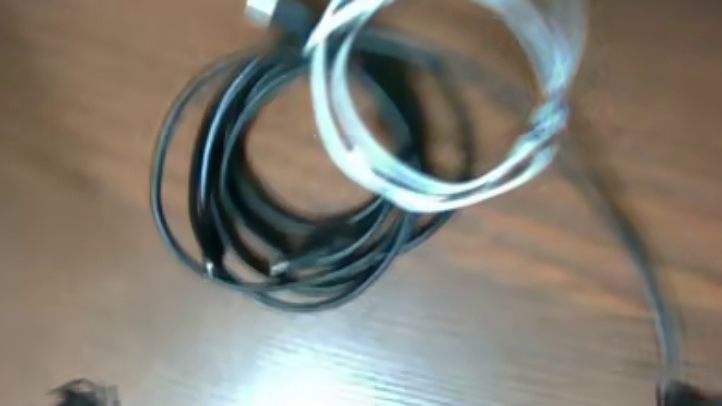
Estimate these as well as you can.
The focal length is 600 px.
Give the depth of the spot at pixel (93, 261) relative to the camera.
30.2 centimetres.

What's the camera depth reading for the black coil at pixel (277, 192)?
28.3 centimetres.

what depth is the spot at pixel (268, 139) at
28.4 centimetres.

